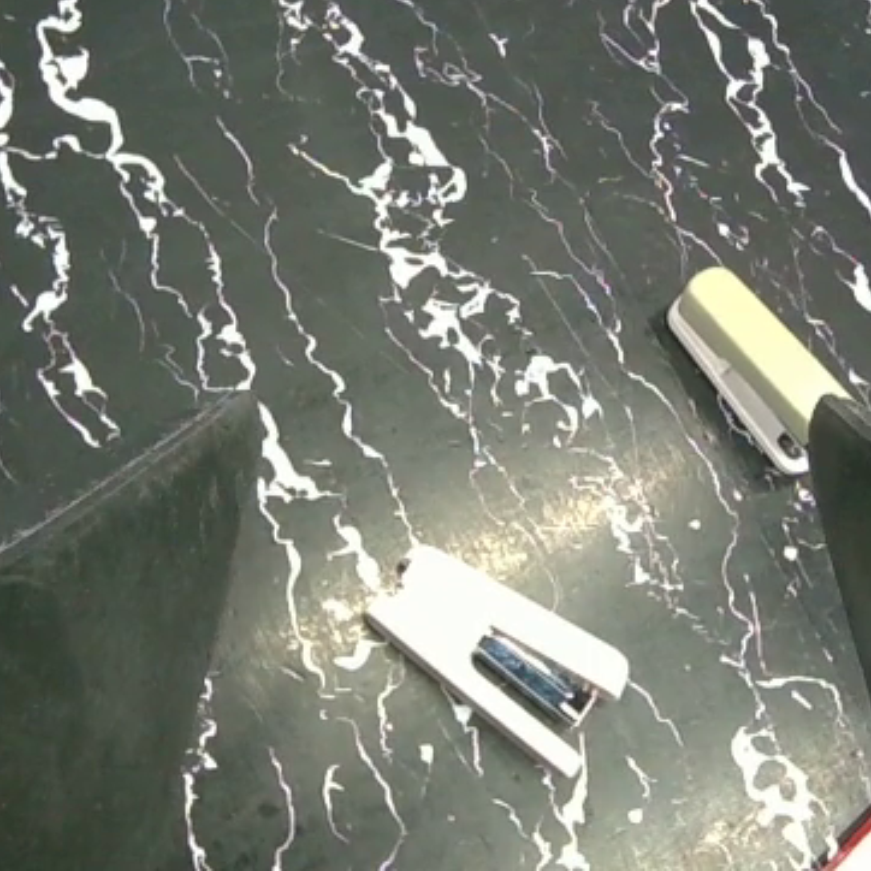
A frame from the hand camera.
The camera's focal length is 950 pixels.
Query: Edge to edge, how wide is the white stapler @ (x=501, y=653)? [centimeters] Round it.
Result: about 5 centimeters
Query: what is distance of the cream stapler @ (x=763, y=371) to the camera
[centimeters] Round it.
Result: about 43 centimeters
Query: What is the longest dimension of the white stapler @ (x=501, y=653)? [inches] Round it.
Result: about 4 inches
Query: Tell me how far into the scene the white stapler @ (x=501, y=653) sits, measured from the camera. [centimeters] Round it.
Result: about 38 centimeters
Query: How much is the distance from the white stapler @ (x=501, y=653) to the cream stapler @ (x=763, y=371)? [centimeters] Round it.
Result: about 17 centimeters
